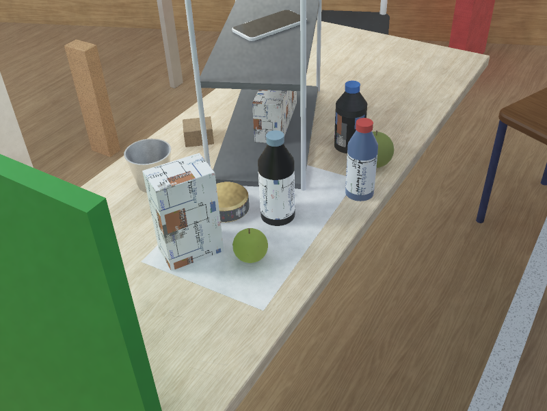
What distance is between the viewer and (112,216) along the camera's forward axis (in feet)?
3.721

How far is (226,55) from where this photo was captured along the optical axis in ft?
3.719

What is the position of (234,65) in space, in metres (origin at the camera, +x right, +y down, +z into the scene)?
(-0.072, -0.254, 1.102)

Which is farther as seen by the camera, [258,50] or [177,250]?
[258,50]

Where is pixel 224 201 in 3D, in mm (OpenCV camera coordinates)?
(-89, -8, 1101)

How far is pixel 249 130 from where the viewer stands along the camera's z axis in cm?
132.7

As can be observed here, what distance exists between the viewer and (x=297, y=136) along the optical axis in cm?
130.1

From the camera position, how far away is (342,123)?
1229mm

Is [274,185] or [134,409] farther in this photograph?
[274,185]

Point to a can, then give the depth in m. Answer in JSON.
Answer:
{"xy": [232, 201], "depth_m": 1.099}

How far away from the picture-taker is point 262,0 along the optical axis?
4.415 ft

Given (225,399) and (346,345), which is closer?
(225,399)

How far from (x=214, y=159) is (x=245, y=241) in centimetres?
32.4

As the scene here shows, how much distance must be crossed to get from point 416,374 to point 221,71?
1.099 metres

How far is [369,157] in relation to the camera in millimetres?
1083

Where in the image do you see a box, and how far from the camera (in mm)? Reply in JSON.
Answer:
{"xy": [184, 210], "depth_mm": 956}

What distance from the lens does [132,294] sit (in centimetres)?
97.8

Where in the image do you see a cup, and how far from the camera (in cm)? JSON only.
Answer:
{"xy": [146, 155], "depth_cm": 120.8}

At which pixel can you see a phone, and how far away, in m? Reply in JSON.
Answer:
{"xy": [268, 25], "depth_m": 1.215}

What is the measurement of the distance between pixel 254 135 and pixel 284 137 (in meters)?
0.068

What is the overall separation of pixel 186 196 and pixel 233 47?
36.6cm
